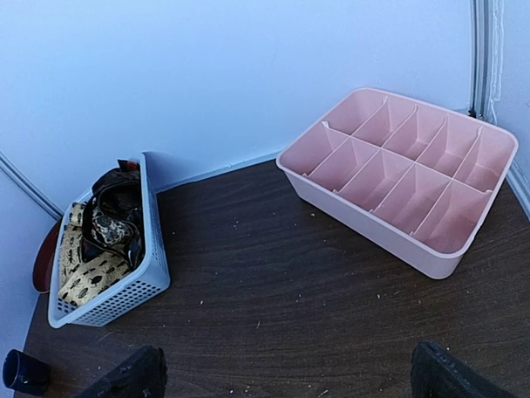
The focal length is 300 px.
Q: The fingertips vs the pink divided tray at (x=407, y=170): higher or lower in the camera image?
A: lower
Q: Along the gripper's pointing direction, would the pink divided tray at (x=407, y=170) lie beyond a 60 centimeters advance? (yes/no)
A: no
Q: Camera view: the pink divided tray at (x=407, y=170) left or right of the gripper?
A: right
